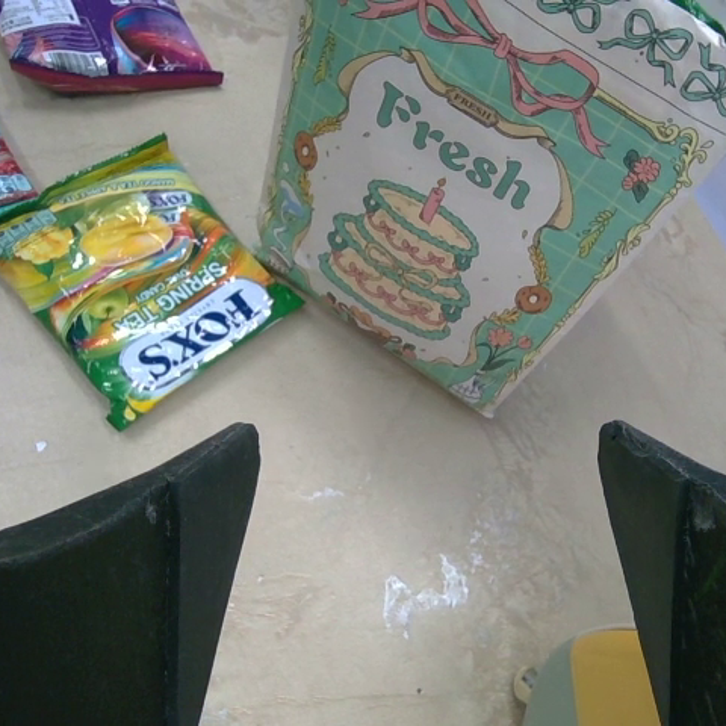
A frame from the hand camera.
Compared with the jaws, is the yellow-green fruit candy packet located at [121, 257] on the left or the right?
Left.
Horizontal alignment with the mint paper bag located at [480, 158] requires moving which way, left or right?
Right.
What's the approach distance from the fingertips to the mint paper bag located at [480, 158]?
174 millimetres.
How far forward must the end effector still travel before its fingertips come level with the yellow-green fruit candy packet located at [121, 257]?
197 millimetres.
